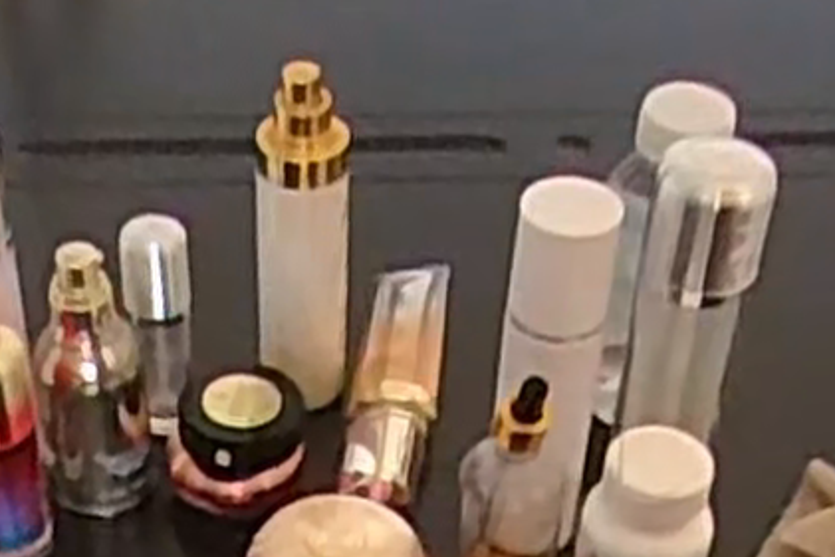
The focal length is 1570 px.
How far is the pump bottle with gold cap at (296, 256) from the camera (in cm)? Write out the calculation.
Edges: (311, 60), (305, 406)
Real span ≈ 16.4 cm
Span in pixels = √((311 − 305)² + (406 − 60)²) = 346 px
Distance = focal length × real span ÷ span in pixels = 1570 × 16.4 ÷ 346 = 74.4 cm
